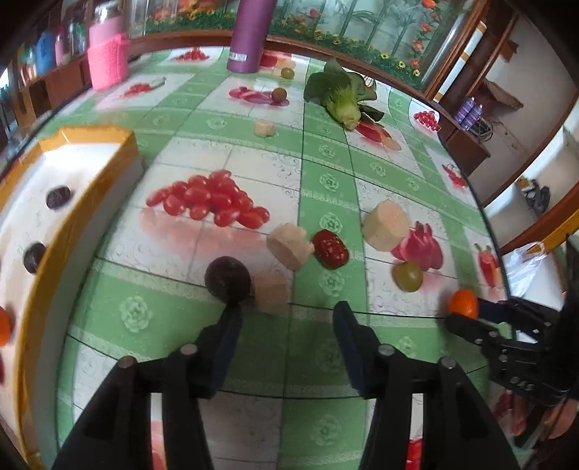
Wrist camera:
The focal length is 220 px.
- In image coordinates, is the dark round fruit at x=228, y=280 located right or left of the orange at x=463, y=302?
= left
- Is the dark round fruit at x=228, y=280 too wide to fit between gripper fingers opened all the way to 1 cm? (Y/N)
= Y
